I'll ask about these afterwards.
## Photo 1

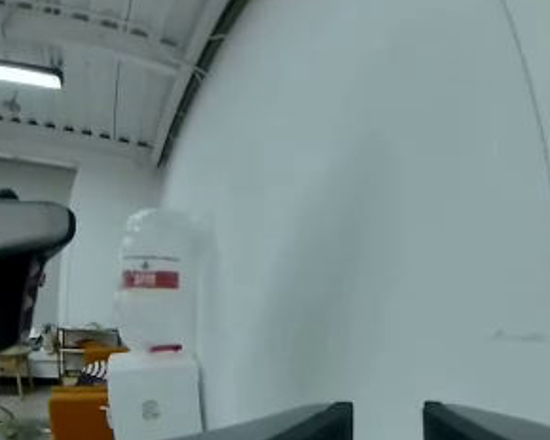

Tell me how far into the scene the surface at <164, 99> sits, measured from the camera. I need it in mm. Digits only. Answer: 2921
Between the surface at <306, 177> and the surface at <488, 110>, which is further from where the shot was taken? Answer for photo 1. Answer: surface at <306, 177>
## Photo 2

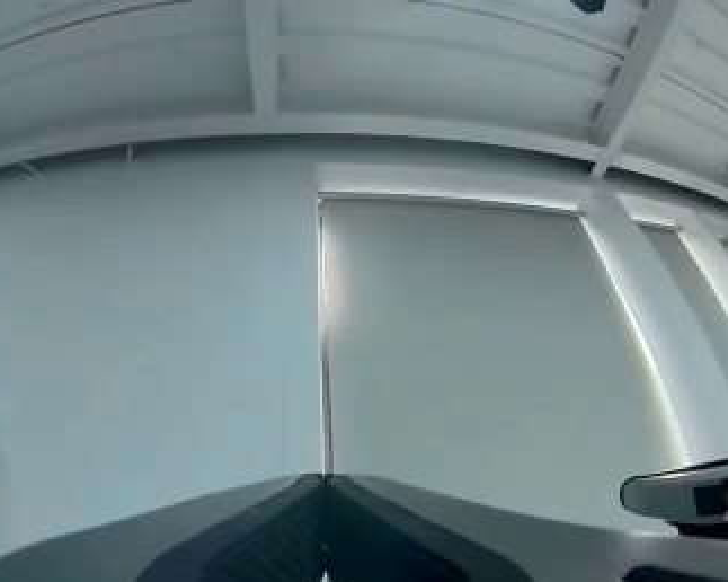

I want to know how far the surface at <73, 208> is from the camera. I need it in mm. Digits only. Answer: 1229
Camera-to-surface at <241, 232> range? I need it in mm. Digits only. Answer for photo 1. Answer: 698
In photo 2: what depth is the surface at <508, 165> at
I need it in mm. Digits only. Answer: 1758
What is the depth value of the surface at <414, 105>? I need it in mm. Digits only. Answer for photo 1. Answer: 281
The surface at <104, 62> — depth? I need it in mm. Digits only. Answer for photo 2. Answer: 1205
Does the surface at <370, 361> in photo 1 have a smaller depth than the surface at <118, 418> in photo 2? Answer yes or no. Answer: Yes.
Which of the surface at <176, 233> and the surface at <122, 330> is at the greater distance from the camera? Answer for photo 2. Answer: surface at <176, 233>
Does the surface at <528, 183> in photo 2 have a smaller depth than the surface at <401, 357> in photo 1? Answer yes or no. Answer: No.
